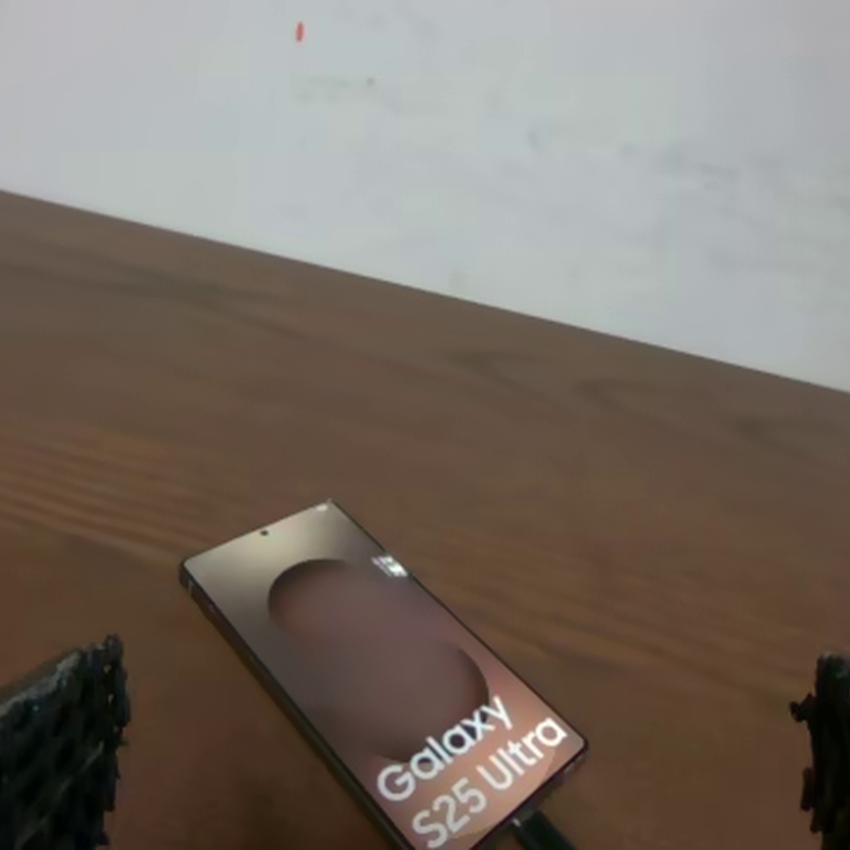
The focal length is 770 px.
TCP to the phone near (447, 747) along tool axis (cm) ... 12.0
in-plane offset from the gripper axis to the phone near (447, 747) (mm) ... left by 12, down by 147
